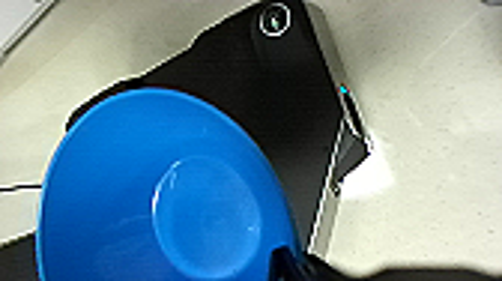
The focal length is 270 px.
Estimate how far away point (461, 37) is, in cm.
58.7
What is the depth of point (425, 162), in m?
0.626
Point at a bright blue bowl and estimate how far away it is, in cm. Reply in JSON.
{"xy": [165, 207], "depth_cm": 19.8}
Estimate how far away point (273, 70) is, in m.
0.457
